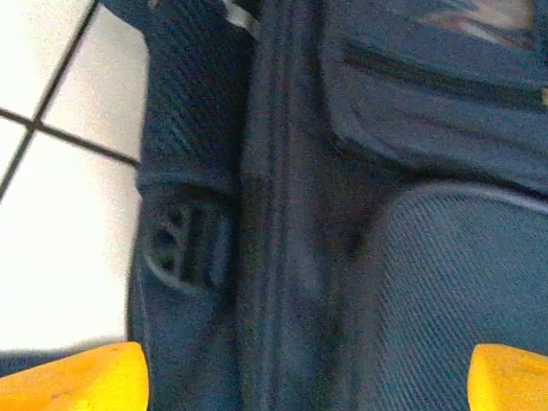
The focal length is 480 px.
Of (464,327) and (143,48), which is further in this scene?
(143,48)

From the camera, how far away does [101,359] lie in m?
0.08

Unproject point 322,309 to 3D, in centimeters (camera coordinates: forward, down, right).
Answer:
(14.6, 3.2, 1.5)

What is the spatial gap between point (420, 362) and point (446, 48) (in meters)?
0.12

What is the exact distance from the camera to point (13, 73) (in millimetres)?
203

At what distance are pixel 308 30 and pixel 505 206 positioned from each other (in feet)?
0.31

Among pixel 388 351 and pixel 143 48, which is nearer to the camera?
pixel 388 351

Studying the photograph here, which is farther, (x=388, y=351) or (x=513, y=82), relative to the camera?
(x=513, y=82)

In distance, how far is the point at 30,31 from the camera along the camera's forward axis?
20.9 centimetres

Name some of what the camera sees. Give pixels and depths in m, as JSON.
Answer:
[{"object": "zipped pocket", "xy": [446, 83], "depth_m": 0.175}, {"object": "strap buckle", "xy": [172, 245], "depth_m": 0.148}]

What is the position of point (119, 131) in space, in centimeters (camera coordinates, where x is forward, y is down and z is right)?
(21.4, -3.3, -6.8)

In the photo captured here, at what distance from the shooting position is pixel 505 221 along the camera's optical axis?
16.3 cm

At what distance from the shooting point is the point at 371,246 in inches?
5.80

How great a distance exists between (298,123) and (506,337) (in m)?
0.10

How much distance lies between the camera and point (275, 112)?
0.515 feet

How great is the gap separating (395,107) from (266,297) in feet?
0.26

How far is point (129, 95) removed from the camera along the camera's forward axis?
218mm

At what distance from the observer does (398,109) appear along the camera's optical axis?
166mm
